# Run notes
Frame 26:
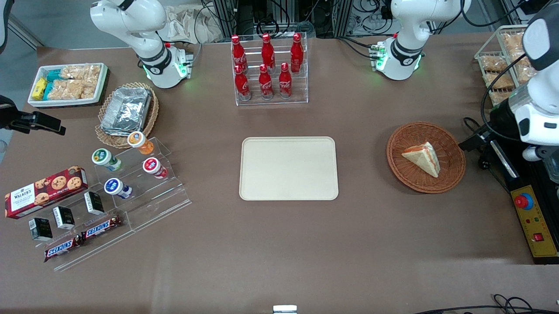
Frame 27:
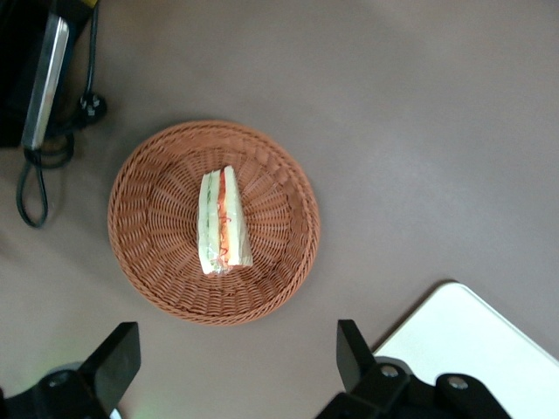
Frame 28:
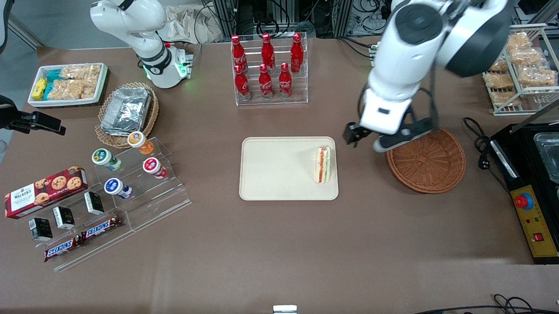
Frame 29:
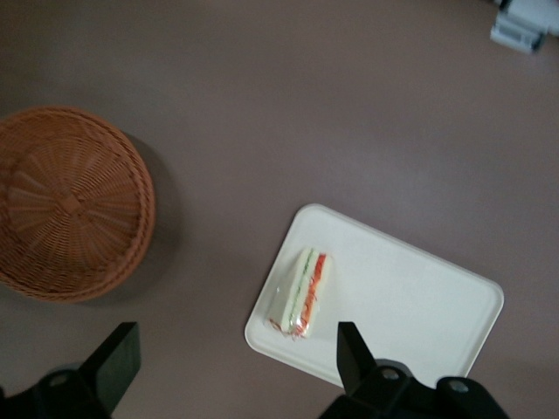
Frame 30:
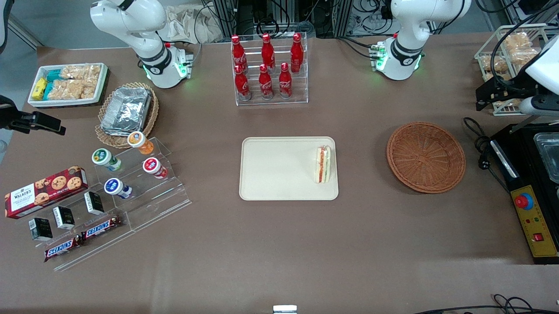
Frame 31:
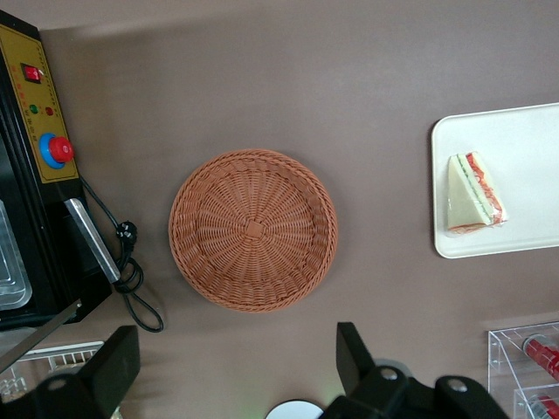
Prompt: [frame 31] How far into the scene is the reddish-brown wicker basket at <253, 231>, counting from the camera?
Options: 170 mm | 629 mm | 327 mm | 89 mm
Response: 629 mm

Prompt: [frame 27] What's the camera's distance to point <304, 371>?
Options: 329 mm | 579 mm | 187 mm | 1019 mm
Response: 579 mm

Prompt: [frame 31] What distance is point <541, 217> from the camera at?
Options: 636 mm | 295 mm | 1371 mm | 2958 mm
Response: 636 mm

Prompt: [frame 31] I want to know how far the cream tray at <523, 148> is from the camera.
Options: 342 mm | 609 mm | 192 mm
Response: 609 mm

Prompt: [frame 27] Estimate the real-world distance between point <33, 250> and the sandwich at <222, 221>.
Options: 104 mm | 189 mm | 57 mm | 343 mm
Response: 343 mm

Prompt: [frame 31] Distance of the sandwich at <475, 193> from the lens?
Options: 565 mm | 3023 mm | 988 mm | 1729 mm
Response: 565 mm

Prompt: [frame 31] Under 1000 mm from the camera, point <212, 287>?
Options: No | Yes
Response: Yes

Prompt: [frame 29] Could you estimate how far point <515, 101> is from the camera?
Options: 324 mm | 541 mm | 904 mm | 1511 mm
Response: 541 mm

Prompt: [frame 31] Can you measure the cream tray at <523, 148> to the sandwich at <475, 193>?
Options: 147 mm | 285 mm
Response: 147 mm

